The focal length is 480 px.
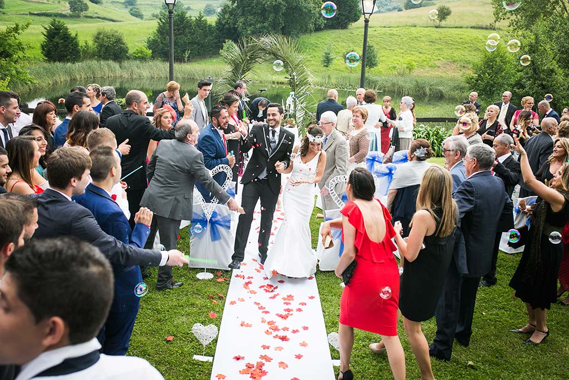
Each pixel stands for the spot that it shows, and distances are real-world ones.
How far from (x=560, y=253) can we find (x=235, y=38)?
36894 mm

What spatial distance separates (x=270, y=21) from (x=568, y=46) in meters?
21.4

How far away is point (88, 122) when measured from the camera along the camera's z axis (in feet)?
17.9

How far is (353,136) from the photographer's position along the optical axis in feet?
26.5

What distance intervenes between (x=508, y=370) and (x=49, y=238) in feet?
15.6

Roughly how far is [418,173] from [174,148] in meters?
2.95

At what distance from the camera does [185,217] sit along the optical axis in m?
6.00

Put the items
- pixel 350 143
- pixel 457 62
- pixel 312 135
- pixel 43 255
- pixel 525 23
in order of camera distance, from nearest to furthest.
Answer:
pixel 43 255
pixel 312 135
pixel 350 143
pixel 525 23
pixel 457 62

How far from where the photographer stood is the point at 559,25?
20.8 m

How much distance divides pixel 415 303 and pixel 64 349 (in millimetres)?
3390

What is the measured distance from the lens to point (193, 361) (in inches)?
185

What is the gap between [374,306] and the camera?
157 inches

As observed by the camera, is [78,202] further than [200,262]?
No

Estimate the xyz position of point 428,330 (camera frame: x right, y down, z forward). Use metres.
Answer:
(1.66, 1.62, 5.55)

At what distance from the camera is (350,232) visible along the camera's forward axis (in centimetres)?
400

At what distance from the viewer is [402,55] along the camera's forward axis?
46.6m

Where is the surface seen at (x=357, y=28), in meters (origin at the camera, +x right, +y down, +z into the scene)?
(7.53, -16.60, 49.31)

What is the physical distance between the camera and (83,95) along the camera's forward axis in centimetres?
639

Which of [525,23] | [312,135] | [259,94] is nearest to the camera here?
[312,135]

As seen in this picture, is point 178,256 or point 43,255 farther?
point 178,256

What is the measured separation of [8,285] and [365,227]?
2.91 m

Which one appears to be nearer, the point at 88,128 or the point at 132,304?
the point at 132,304

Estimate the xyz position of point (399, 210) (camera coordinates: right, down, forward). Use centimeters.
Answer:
(137, 24, 571)
